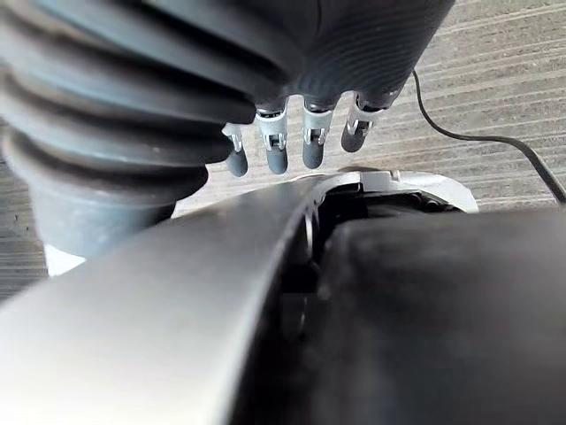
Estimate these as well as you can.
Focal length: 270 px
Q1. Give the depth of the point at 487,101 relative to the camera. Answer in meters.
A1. roughly 0.519m

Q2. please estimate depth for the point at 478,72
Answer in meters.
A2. roughly 0.518m

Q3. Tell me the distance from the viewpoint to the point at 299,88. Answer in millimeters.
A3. roughly 106mm

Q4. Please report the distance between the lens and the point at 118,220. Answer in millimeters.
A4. roughly 81mm

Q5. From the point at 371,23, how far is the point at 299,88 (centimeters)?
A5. roughly 5.1cm

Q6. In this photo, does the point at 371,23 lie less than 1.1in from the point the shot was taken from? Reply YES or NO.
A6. NO

